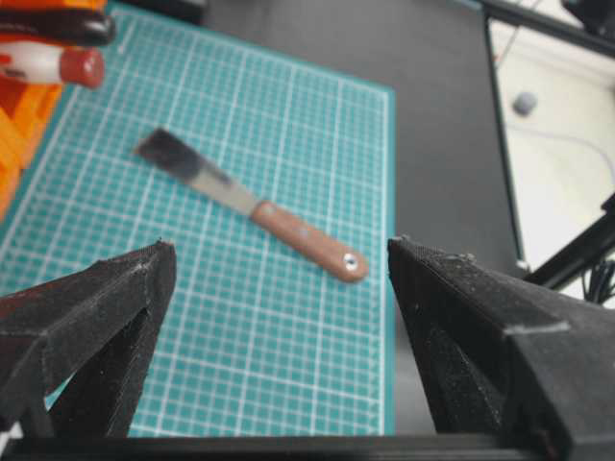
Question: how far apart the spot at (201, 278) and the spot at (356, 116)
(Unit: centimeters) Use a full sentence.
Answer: distance from the spot at (201, 278) to the spot at (356, 116) is roughly 25.1 cm

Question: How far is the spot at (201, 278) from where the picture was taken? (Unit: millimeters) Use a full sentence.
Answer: In camera coordinates, the spot at (201, 278) has a depth of 449 mm.

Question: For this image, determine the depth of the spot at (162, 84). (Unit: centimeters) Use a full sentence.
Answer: The spot at (162, 84) sits 54.9 cm from the camera.

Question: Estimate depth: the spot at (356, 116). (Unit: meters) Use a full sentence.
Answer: The camera is separated from the spot at (356, 116) by 0.606 m.

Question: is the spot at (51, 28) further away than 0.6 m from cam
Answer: No

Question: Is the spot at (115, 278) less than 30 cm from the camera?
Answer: Yes

